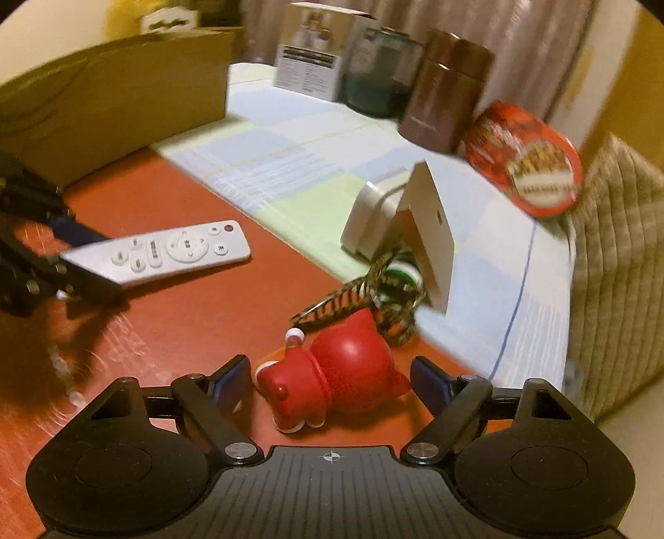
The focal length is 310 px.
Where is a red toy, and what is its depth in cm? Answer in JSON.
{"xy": [347, 371], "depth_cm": 11.6}
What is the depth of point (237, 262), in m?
0.208
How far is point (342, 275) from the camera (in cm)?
22.0
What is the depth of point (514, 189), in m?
0.375
